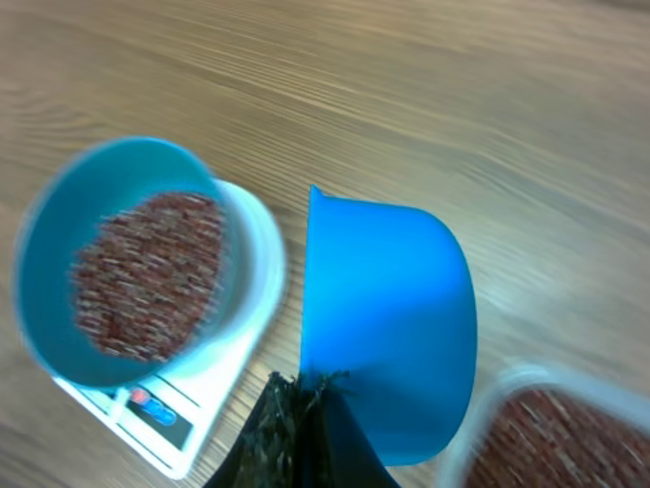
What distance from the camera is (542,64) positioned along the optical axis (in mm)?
347

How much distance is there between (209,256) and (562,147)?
0.900 feet

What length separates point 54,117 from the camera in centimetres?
46.2

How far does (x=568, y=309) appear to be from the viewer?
30.4 cm

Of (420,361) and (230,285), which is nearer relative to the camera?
(420,361)

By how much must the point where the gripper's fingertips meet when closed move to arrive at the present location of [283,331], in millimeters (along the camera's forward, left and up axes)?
(255, 30, -35)

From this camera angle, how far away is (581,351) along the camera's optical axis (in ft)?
0.974

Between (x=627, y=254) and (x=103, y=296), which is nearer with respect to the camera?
(x=627, y=254)

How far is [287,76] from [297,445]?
38.4 centimetres

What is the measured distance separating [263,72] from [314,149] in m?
0.099

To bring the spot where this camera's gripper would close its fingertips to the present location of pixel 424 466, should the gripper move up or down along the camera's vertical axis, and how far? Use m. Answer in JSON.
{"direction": "down", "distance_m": 0.119}

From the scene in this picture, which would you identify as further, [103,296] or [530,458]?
[103,296]

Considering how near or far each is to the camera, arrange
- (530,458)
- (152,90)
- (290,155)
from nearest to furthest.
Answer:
(530,458) < (290,155) < (152,90)

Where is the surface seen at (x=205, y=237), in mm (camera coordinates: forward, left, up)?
(325, 89, 5)

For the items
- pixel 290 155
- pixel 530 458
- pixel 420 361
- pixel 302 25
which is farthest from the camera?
pixel 302 25

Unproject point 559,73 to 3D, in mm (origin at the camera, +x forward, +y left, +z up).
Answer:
(342, -182, 132)

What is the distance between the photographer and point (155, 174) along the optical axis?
1.102ft

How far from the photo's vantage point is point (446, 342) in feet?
0.367

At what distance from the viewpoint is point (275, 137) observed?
0.390m

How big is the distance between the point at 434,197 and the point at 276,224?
0.426 feet

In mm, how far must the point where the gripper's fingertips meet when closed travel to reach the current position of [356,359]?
16

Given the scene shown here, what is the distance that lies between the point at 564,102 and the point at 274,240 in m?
0.245

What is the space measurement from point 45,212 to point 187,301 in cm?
12.0

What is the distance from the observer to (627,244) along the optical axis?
0.305 m

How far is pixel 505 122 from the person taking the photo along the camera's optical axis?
344 mm

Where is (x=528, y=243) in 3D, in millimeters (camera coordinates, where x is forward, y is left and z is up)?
(320, -147, 1)

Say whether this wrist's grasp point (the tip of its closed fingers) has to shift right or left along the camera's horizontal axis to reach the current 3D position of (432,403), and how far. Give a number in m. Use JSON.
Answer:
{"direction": "right", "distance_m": 0.030}
